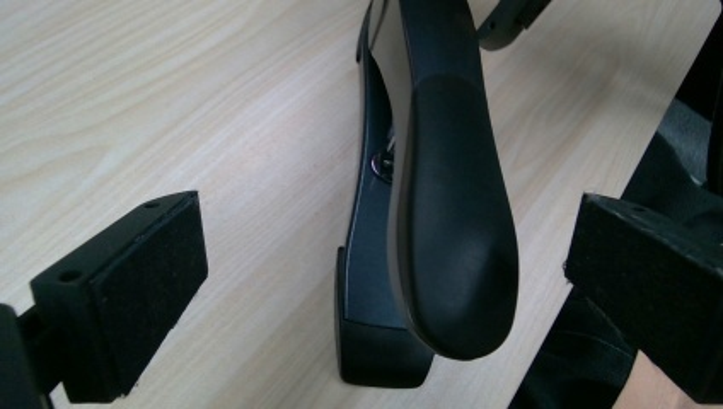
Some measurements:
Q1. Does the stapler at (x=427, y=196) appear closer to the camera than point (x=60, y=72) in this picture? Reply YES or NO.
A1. YES

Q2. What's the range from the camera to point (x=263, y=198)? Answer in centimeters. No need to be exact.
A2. 20 centimeters

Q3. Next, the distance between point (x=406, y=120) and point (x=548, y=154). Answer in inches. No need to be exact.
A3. 6 inches

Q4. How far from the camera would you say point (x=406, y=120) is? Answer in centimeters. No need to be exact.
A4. 12 centimeters

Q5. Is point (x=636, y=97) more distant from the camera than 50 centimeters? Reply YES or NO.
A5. NO

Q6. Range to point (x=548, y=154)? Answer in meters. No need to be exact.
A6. 0.24 meters

